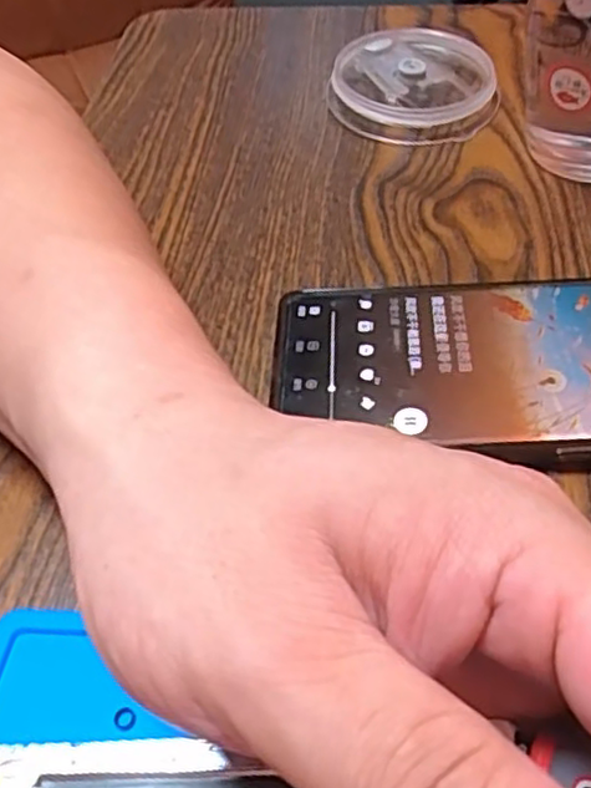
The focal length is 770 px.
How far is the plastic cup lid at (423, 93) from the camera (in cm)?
38.4
